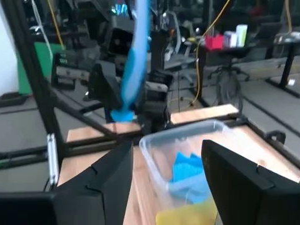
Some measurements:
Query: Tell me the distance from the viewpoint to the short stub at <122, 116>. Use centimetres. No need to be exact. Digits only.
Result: 26
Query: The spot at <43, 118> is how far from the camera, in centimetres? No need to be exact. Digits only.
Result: 62
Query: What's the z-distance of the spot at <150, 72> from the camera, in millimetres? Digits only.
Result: 325
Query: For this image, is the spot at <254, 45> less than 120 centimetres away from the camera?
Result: No.
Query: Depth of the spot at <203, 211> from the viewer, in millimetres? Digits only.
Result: 478
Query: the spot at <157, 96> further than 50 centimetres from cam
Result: No.
